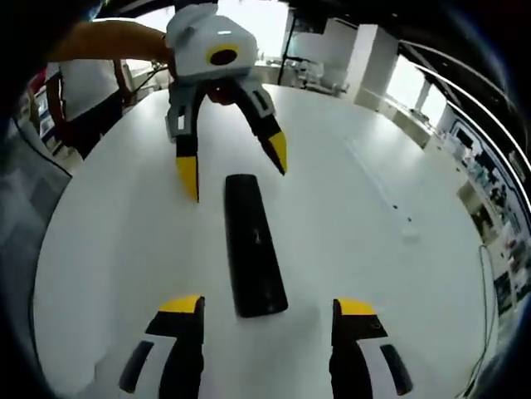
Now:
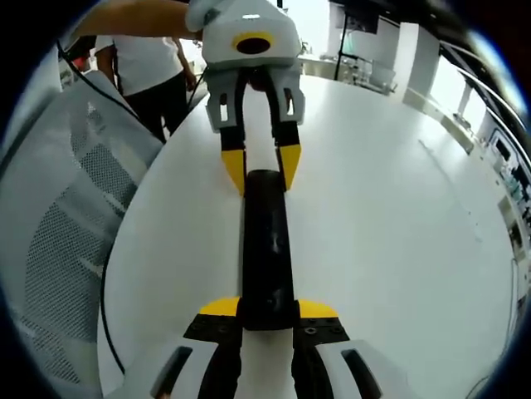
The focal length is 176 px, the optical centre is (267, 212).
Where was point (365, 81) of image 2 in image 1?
[314, 84]
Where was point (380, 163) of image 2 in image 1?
[236, 165]
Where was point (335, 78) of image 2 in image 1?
[278, 82]
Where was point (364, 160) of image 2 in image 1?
[214, 165]
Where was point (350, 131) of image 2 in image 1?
[220, 135]
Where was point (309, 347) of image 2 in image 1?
on the gripper
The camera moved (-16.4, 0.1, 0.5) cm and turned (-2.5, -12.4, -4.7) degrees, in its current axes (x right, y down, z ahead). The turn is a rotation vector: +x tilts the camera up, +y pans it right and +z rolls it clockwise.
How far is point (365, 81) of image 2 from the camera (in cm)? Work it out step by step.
Match in image 1: (314, 84)
Lens distortion: too large to triangulate
Estimated depth ≈ 192.6 cm
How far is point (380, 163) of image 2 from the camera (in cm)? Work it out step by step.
Match in image 1: (236, 165)
Lens distortion: too large to triangulate
Estimated depth ≈ 22.9 cm
